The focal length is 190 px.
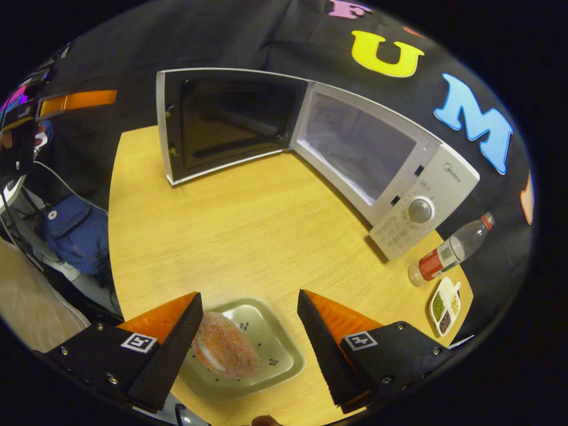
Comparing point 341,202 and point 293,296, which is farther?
point 341,202

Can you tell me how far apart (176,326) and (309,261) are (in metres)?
0.233

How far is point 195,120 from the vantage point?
0.244 metres

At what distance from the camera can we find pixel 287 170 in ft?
1.457

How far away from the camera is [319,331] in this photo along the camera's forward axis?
9.6cm

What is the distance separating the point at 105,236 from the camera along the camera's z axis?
1.504 feet

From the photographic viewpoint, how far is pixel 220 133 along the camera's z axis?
301 millimetres

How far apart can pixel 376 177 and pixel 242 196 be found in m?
0.292

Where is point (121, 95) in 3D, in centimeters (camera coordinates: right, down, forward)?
(-86.2, -79.3, 56.1)

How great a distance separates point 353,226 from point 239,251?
0.240 metres

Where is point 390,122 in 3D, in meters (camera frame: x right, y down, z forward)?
(0.193, -0.173, 0.256)

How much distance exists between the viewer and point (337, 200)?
421 mm

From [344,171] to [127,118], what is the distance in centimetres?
118.1

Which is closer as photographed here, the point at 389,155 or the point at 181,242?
the point at 181,242

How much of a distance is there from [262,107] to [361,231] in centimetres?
34.7

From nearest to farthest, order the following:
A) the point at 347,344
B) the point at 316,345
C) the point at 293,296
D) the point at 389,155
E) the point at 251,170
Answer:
the point at 347,344, the point at 316,345, the point at 293,296, the point at 389,155, the point at 251,170

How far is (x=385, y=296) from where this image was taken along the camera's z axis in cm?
28.3

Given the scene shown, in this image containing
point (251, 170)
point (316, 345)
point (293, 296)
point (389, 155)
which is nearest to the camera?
point (316, 345)

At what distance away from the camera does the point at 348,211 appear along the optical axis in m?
0.407

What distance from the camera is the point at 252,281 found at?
23.9 cm

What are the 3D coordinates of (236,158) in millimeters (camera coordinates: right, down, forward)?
(-97, -131, 375)

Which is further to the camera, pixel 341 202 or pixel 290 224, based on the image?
pixel 341 202

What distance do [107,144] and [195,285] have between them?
114.0cm
